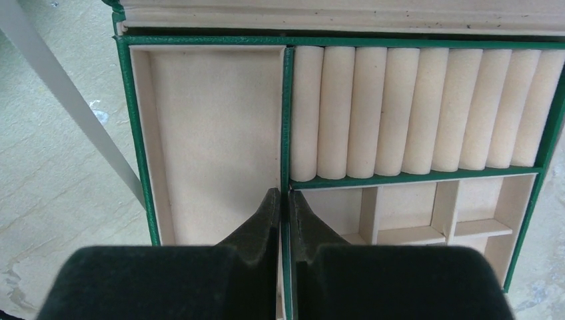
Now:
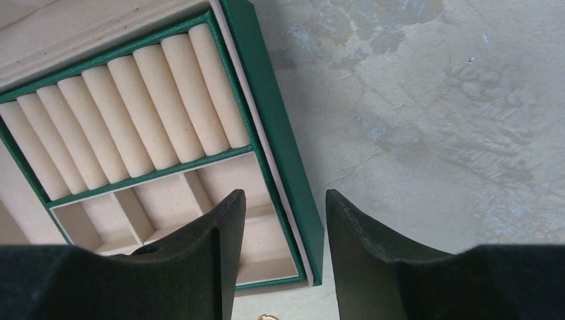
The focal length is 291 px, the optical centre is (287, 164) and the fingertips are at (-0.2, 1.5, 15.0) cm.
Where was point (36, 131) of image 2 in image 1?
[336, 92]
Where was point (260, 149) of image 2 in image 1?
[544, 173]
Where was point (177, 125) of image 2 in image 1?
[489, 133]
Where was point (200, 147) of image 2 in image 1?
[488, 159]
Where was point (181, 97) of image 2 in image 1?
[506, 107]
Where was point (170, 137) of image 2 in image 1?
[477, 141]
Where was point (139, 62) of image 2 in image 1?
[498, 61]
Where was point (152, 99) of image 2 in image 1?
[481, 100]
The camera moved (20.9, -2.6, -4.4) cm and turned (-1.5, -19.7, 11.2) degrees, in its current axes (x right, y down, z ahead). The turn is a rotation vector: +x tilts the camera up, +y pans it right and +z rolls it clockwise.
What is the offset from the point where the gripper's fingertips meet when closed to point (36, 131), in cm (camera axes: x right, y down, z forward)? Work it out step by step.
Match in image 1: (336, 92)
Lens distortion: small
Without the rotation = (336, 92) rotated by (1.5, 19.7, -11.2) degrees = (431, 55)
Disparity in x = 431 - 36 = 395 px
Pixels from centre = 431 - 287 = 144 px
Depth = (focal length × move right - pixels from centre × move ahead) / disparity = (291 × 20.9 - 144 × (-4.4)) / 395 = (6081.9 - (-633.6)) / 395 = 6715.5 / 395 = 17.0 cm
Right of the camera ≈ -14.9 cm
Down from the camera ≈ -2.0 cm
From the fingertips = (right, down, depth) - fingertips = (-14.9, -2.0, 17.0) - (-0.2, 1.5, 15.0) = (-14.7, -3.5, 2.0) cm
Is that point where the fingertips would close? no
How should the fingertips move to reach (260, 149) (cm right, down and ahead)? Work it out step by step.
Match in image 1: (544, 173)
Lens distortion: small
Without the rotation = (544, 173) rotated by (1.5, 19.7, -11.2) degrees = (809, 77)
Disparity in x = 809 - 260 = 549 px
Pixels from centre = 809 - 287 = 522 px
Depth = (focal length × move right - pixels from centre × move ahead) / disparity = (291 × 20.9 - 522 × (-4.4)) / 549 = (6081.9 - (-2296.8)) / 549 = 8378.7 / 549 = 15.3 cm
Right of the camera = (x - centre x) × depth / focal length = (260 - 287) × 15.3 / 291 = -1.4 cm
Down from the camera = (y - centre y) × depth / focal length = (149 - 164) × 15.3 / 291 = -0.8 cm
From the fingertips = (right, down, depth) - fingertips = (-1.4, -0.8, 15.3) - (-0.2, 1.5, 15.0) = (-1.2, -2.3, 0.3) cm
Is that point where the fingertips would close? no
